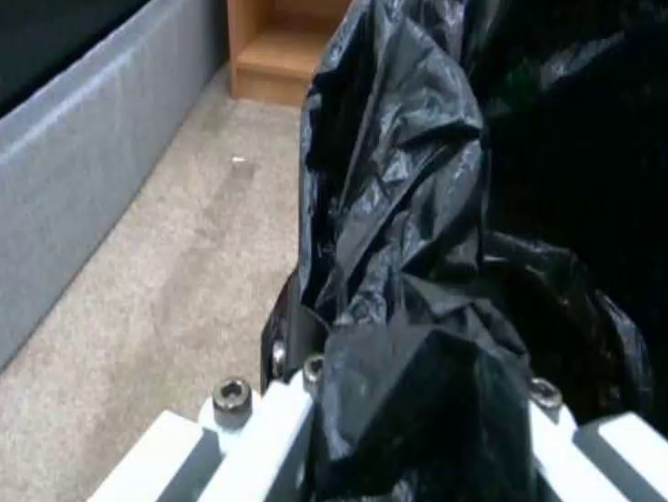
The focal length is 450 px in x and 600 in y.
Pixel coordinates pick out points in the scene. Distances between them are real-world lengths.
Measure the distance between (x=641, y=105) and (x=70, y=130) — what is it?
0.594 metres

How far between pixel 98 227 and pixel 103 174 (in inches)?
2.30

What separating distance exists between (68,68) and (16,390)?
1.040 feet

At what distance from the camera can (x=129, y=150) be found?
26.97 inches

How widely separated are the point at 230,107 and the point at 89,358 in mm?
537

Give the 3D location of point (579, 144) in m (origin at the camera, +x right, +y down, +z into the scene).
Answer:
(0.100, -0.033, 0.187)

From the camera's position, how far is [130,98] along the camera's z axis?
673 millimetres

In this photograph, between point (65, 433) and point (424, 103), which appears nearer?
point (424, 103)

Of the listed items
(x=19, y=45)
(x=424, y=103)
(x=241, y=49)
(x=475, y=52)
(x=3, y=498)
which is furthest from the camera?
(x=241, y=49)

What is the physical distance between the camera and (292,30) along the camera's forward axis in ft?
3.503

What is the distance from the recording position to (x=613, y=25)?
169mm

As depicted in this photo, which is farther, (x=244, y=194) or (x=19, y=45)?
(x=244, y=194)

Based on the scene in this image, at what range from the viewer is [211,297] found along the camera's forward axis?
59.7cm

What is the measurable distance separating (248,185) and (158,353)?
1.000 ft

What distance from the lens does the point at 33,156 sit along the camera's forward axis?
498mm

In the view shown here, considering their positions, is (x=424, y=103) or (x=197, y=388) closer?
(x=424, y=103)

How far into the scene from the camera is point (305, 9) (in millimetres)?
1143

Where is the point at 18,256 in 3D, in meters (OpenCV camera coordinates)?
(-0.364, 0.004, 0.491)

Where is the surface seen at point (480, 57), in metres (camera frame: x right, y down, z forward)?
(0.049, -0.049, 0.153)

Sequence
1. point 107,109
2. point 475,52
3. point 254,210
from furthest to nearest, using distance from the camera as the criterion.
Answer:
point 254,210 → point 107,109 → point 475,52

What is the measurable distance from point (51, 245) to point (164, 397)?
0.700ft

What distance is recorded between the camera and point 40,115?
51.1 cm

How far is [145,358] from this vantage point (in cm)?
52.5
